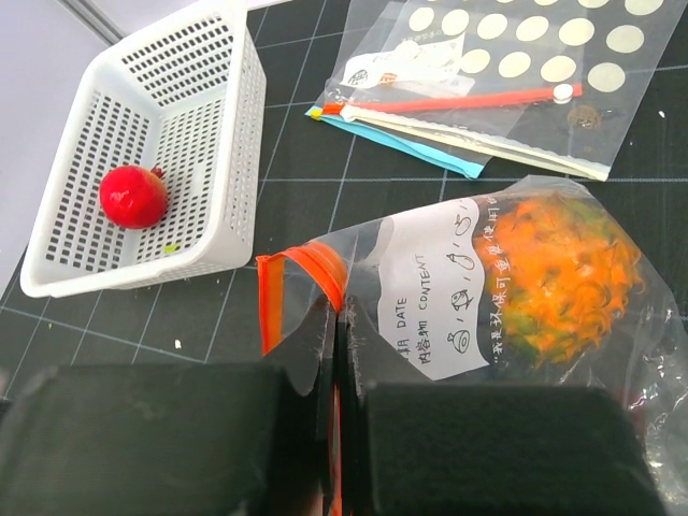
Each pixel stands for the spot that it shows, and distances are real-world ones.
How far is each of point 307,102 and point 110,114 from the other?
275 millimetres

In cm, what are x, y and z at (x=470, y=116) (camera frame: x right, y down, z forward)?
(12.1, -13.7, 40.8)

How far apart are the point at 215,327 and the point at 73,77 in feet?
2.01

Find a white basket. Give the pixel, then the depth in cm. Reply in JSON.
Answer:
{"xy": [231, 151], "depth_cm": 39.3}

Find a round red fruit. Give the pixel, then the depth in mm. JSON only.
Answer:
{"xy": [133, 196], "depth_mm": 483}

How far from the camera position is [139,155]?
58.3 centimetres

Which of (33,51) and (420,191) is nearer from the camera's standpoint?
(420,191)

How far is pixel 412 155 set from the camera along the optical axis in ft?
1.39

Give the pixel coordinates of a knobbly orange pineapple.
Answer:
(559,280)

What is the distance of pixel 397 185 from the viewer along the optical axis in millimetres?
419

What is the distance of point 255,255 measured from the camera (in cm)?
46.0

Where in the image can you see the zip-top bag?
[431,312]

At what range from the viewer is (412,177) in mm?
415

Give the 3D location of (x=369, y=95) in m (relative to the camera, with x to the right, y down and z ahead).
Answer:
(0.026, -0.181, 0.468)

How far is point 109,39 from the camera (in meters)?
0.79

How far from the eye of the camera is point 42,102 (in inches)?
27.98

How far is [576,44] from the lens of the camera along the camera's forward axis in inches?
15.25

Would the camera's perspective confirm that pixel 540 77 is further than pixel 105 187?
No

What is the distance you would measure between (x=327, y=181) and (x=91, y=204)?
301mm

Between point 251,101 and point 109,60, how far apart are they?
0.23 m

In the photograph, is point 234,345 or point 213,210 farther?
point 234,345
